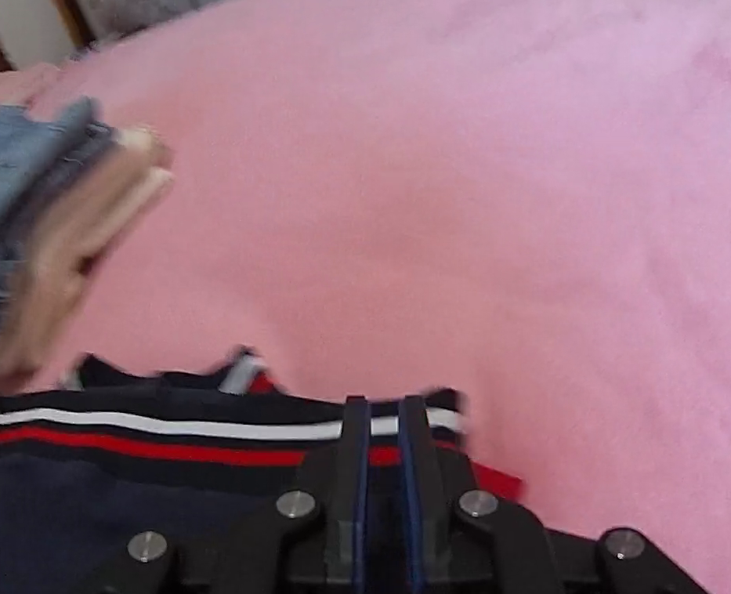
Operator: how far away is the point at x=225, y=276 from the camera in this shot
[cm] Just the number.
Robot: 29.3
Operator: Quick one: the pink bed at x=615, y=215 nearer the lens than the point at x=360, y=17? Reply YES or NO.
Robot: YES
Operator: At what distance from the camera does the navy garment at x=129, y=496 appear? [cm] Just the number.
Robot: 17.0
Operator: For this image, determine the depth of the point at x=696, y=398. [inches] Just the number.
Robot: 6.2
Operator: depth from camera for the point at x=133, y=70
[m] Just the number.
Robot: 0.853
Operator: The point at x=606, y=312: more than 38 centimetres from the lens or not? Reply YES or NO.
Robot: NO
